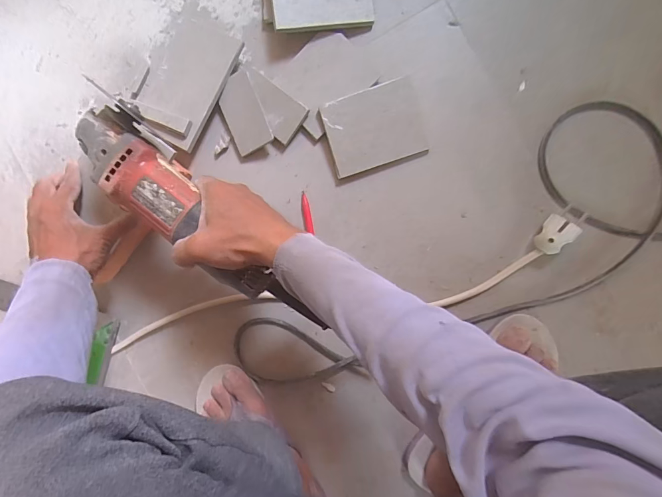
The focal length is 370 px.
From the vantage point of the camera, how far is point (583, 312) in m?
0.484

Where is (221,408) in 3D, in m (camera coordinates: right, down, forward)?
(-0.147, 0.212, 0.479)

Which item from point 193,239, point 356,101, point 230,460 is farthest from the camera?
point 356,101

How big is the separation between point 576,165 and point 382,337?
1.174 ft

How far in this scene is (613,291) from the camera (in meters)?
0.477

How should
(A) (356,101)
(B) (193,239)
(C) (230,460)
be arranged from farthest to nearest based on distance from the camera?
(A) (356,101)
(B) (193,239)
(C) (230,460)

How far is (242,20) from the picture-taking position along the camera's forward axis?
1.550 ft

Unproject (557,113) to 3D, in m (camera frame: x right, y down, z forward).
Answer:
(0.262, -0.158, 0.463)

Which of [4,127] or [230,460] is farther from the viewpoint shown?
[4,127]

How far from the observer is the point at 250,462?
0.987 ft

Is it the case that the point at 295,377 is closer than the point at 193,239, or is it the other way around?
the point at 193,239

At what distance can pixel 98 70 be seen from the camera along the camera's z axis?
18.86 inches

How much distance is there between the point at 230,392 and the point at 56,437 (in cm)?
34.6

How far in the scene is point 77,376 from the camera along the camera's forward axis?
0.330m

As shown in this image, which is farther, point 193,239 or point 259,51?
point 259,51

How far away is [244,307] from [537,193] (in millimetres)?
401

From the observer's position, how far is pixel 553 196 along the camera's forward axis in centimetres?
47.0

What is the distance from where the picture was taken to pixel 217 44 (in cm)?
46.6

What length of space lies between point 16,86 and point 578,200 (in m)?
0.753

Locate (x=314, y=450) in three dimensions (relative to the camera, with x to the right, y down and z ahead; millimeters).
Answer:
(-25, 274, 504)

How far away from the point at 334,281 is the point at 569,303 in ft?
1.148

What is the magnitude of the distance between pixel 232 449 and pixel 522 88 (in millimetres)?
495

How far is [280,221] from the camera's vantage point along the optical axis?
0.320 meters
